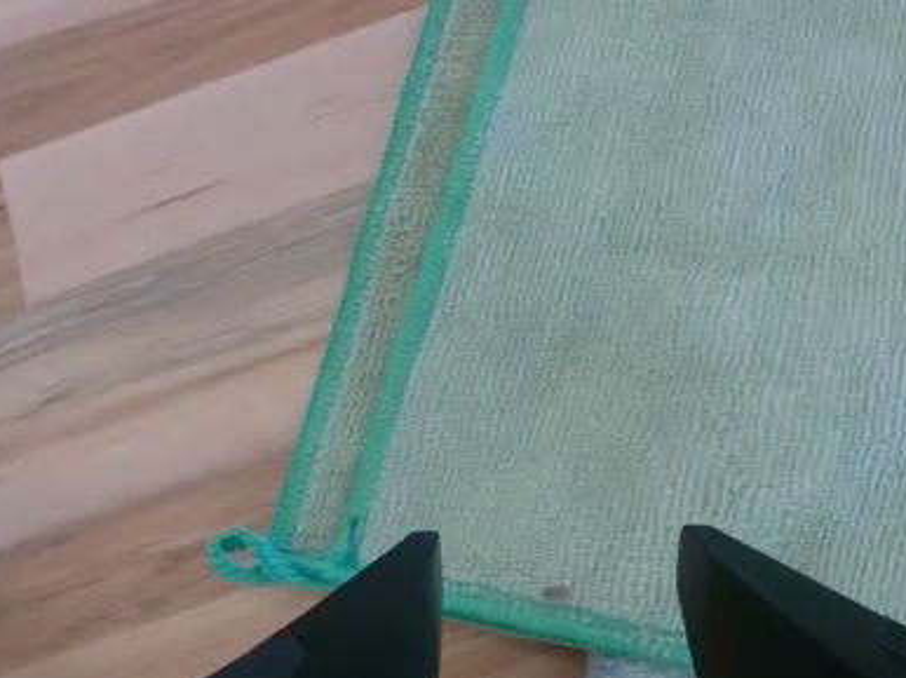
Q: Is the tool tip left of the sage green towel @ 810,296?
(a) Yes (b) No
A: a
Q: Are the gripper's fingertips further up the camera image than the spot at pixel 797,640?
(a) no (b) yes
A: b
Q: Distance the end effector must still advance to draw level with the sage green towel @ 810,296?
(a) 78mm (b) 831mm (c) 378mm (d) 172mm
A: a
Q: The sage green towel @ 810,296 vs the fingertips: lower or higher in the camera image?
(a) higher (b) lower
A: a
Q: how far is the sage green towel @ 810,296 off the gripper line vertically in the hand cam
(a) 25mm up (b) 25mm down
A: a
